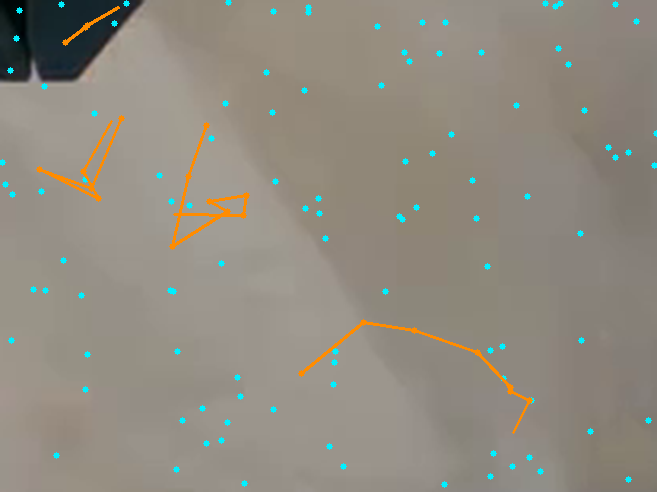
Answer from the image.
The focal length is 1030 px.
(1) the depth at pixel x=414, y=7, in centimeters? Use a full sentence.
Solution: From the lens, pixel x=414, y=7 is about 24.6 cm away.
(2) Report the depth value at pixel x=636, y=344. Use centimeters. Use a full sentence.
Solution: The estimated depth of pixel x=636, y=344 from the camera is 36.6 cm.
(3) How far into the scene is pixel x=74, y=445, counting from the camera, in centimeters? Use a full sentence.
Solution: From the lens, pixel x=74, y=445 is about 35.9 cm away.
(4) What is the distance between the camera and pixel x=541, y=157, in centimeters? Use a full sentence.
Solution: Seen from the camera, pixel x=541, y=157 lies at a depth of 29.0 cm.
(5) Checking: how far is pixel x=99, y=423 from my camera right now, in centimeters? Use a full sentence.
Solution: Pixel x=99, y=423 has a depth from the camera of 35.1 cm.
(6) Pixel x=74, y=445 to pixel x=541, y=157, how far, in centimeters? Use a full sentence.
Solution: Going straight from pixel x=74, y=445 to pixel x=541, y=157 covers 18.7 cm.
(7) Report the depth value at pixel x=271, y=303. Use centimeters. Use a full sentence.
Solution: The distance from the camera to pixel x=271, y=303 is 31.7 cm.
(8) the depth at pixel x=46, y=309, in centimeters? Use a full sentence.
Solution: Seen from the camera, pixel x=46, y=309 lies at a depth of 30.2 cm.
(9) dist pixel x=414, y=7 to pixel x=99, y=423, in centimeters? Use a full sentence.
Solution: The Euclidean distance from pixel x=414, y=7 to pixel x=99, y=423 measures 18.5 cm.
